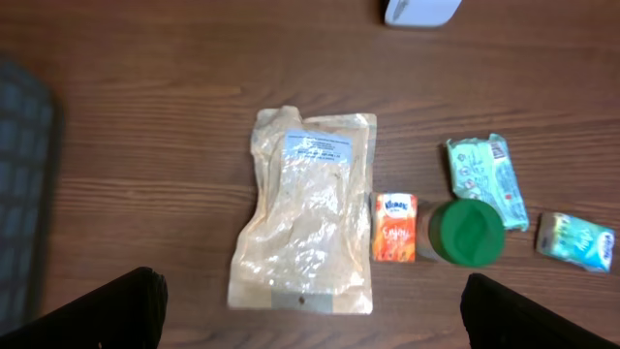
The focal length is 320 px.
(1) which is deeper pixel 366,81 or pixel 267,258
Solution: pixel 366,81
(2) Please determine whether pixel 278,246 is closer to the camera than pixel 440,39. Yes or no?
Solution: yes
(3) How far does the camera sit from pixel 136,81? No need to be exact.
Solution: 377 mm
